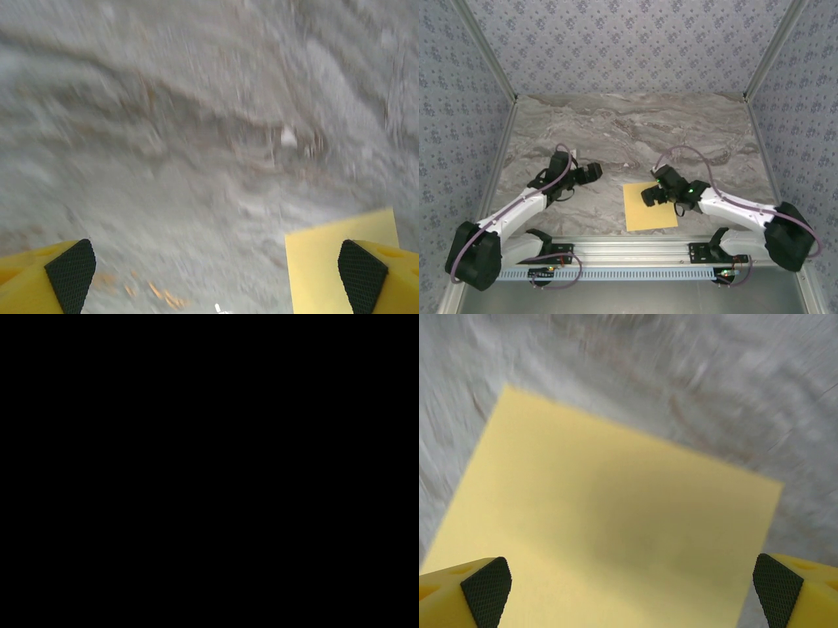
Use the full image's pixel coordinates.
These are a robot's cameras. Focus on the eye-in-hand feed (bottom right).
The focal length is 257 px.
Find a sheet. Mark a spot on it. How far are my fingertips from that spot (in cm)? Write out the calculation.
Where the fingertips would meet: at (632, 567), depth ≈ 9.3 cm
Sheet: at (615, 517), depth ≈ 15.6 cm
Forward = object depth − fingertip depth = 15.6 − 9.3 = 6.3 cm
Right of the fingertips ≈ -0.9 cm
Down from the fingertips ≈ -0.8 cm
Distance = √(forward² + right² + down²) = √(6.3² + (-0.9)² + (-0.8)²) = 6.4 cm
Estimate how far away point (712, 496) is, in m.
0.153
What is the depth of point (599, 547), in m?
0.154
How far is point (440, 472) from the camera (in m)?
0.168
